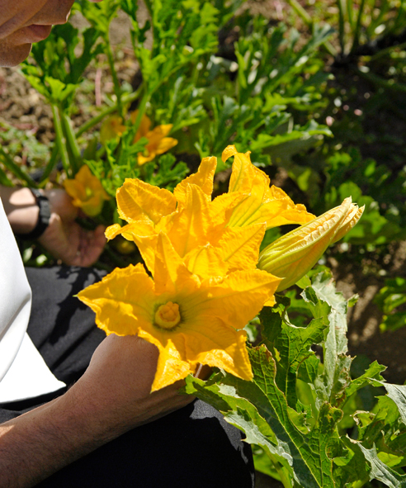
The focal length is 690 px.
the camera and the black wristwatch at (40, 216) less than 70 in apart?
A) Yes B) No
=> A)
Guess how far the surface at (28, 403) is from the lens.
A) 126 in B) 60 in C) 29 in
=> C)
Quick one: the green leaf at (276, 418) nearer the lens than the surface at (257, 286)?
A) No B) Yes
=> A)
